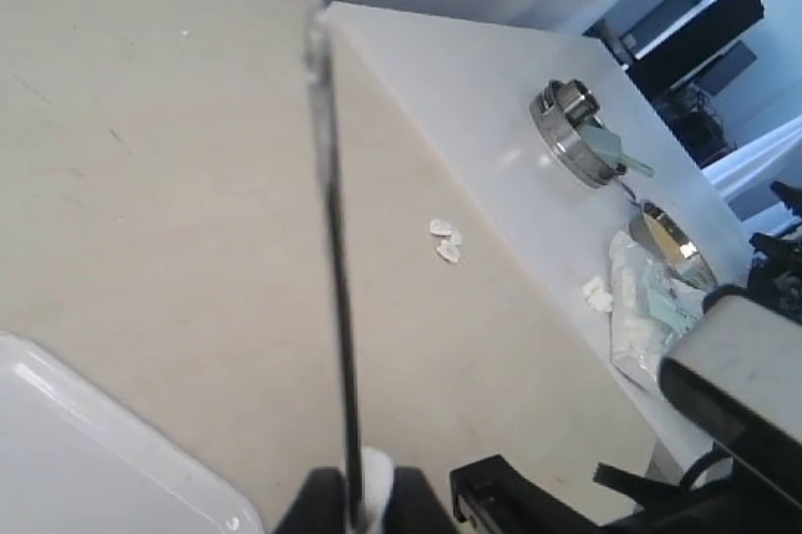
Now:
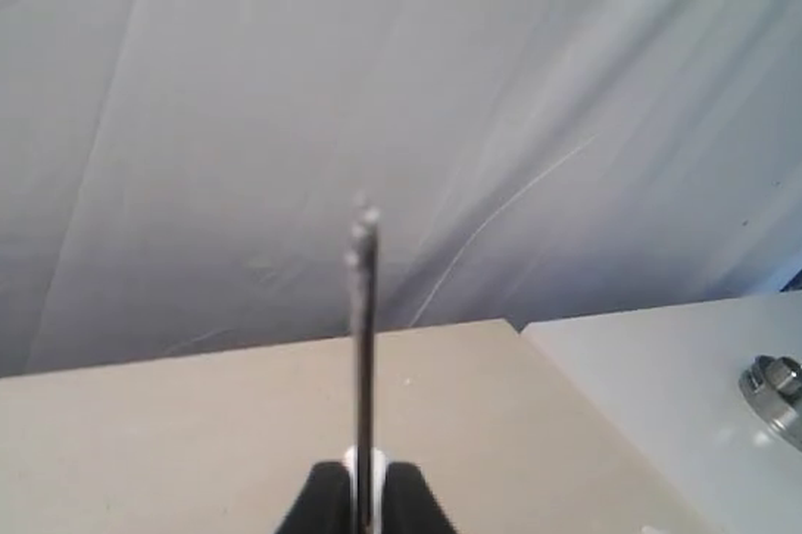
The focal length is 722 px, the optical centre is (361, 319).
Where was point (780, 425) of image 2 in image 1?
[562, 149]
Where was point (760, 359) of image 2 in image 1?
[552, 83]
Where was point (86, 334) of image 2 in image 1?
out of view
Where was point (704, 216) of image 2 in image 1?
out of view
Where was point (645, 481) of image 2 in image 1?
[438, 182]
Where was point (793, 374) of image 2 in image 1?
[582, 97]
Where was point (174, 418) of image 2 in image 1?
out of view
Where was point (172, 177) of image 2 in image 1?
out of view
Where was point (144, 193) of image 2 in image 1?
out of view
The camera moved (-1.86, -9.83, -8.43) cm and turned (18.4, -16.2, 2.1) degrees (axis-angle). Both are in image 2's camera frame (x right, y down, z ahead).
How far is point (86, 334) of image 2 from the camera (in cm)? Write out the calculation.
In image 1: out of view, so can't triangulate
Estimated depth ~ 78.6 cm
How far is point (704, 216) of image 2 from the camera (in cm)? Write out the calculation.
In image 1: out of view, so can't triangulate
Estimated depth ~ 144.8 cm
